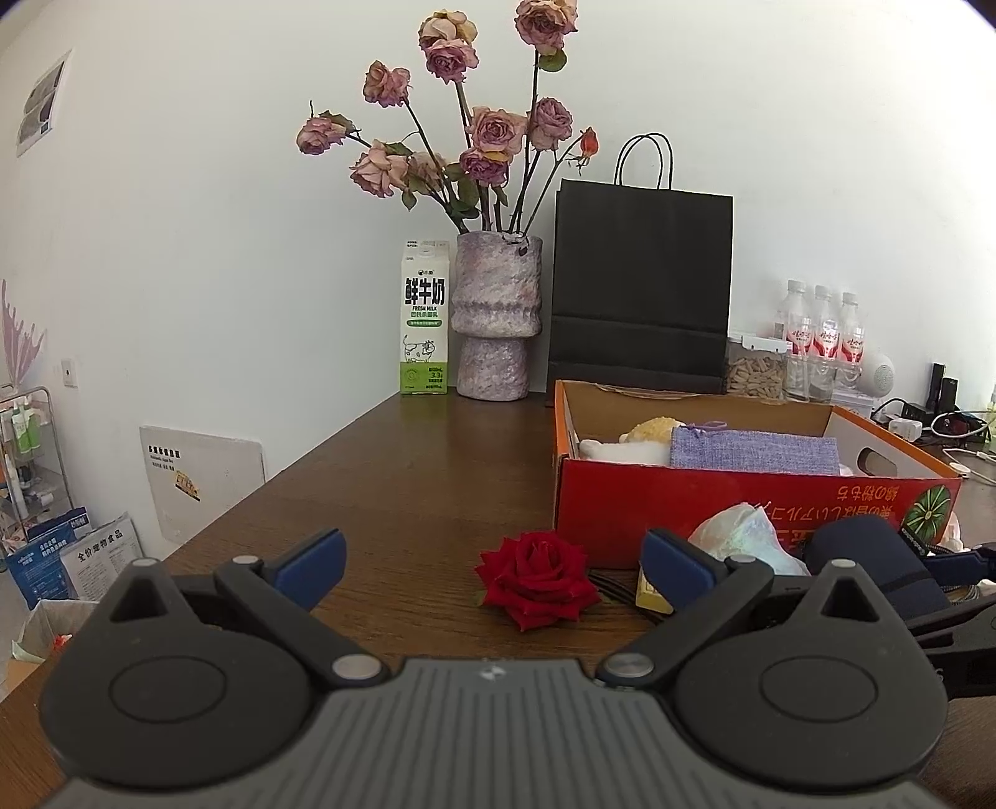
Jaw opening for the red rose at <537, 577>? 5.2cm
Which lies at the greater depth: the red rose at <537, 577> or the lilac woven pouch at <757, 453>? the lilac woven pouch
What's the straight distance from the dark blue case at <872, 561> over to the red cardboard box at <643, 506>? 14.5cm
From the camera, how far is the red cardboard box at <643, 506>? 25.2cm
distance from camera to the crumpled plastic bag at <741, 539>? 18.7cm
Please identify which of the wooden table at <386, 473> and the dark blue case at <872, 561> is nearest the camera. the dark blue case
